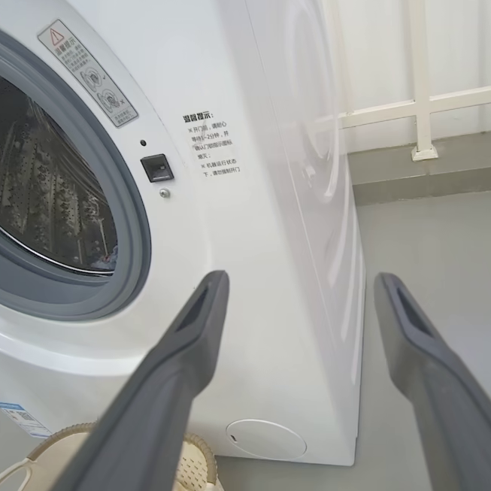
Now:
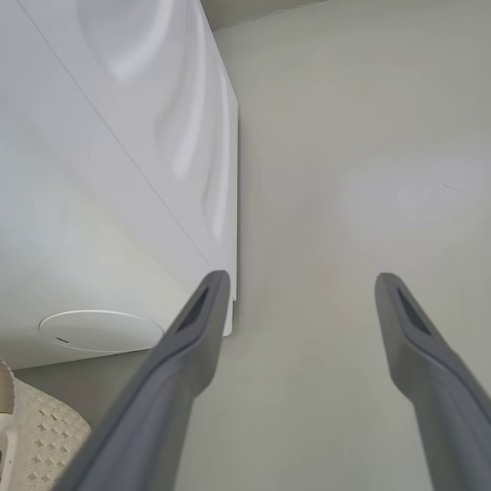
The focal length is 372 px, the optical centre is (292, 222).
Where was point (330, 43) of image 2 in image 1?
[444, 232]
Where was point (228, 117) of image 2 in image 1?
[362, 284]
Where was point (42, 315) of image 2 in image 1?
[231, 416]
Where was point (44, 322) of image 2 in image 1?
[229, 421]
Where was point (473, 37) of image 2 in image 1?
out of view
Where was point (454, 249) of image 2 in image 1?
out of view
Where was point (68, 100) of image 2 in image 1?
[320, 304]
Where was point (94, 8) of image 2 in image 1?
[328, 245]
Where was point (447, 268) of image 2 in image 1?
out of view
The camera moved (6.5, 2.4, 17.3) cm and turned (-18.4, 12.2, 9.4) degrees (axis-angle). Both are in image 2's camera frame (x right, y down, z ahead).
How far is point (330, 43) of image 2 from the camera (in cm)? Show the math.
In image 1: (444, 232)
Lens distortion: small
With the camera's turn undone = (444, 232) rotated by (18.4, -12.2, -9.4) degrees = (353, 94)
Shift in y = 94 - 43 = 51 px
Pixels from centre = 94 - 222 = -128 px
Depth = (focal length * move down - pixels from centre * move ahead) / shift = (372 * 2.4 - (-128) * 17.3) / 51 = (892.8 - (-2214.4)) / 51 = 3107.2 / 51 = 60.9 cm
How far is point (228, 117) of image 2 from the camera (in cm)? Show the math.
In image 1: (362, 284)
Lens distortion: small
With the camera's turn undone = (362, 284) rotated by (18.4, -12.2, -9.4) degrees = (281, 158)
Shift in x = 281 - 228 = 53 px
Pixels from centre = 281 - 292 = -11 px
Depth = (focal length * move right - pixels from centre * move ahead) / shift = (372 * 6.5 - (-11) * 17.3) / 53 = (2418 - (-190.3)) / 53 = 2608.3 / 53 = 49.2 cm
